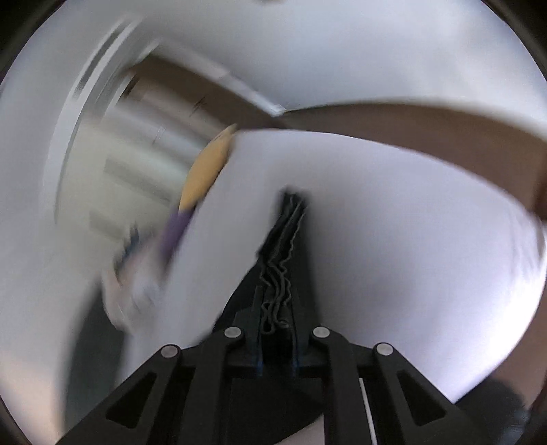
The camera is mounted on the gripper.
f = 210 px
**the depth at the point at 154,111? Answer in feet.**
7.6 feet

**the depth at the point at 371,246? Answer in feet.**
0.6 feet

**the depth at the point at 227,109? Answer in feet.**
7.6 feet

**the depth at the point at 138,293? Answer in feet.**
3.8 feet

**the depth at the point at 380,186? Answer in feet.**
0.7 feet

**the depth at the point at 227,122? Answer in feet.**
7.5 feet

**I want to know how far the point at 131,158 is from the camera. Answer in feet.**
7.0 feet

